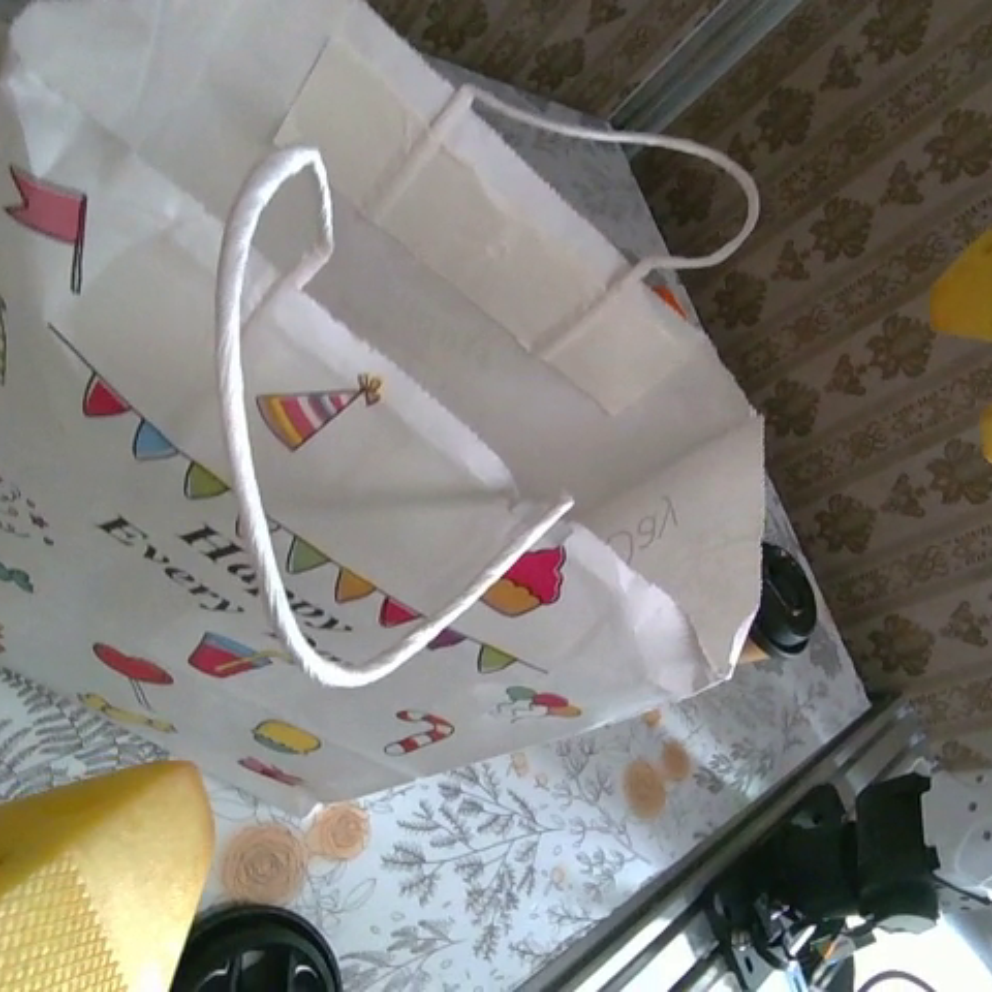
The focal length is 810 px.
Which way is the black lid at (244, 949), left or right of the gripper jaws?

Left.

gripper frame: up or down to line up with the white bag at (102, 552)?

Down.

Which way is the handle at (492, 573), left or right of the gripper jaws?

Left.

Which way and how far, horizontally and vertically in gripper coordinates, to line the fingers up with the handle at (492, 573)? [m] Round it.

0.03 metres to the left; 0.03 metres down.

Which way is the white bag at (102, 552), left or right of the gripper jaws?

Left.

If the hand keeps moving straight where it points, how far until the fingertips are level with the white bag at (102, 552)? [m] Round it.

0.13 metres.

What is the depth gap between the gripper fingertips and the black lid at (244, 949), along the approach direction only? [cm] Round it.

15 centimetres.

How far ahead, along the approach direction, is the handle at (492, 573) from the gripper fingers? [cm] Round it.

10 centimetres.

